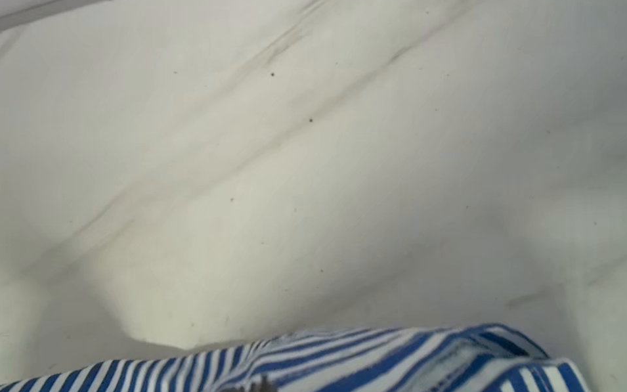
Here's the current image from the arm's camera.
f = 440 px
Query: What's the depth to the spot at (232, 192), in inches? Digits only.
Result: 10.3
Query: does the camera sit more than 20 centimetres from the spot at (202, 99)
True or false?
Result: True
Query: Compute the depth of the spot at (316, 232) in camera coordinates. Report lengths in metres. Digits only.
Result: 0.237
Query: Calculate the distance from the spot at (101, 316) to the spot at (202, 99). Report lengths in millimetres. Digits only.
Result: 154
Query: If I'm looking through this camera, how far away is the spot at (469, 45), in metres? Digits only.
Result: 0.222
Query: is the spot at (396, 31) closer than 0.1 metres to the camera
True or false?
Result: False
